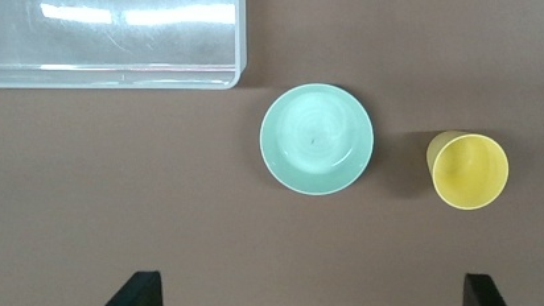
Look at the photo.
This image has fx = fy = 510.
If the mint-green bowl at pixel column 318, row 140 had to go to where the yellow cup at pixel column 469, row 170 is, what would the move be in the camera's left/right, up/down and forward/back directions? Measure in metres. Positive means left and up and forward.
(-0.169, -0.033, -0.010)
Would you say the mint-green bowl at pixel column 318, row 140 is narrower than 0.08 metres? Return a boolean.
False
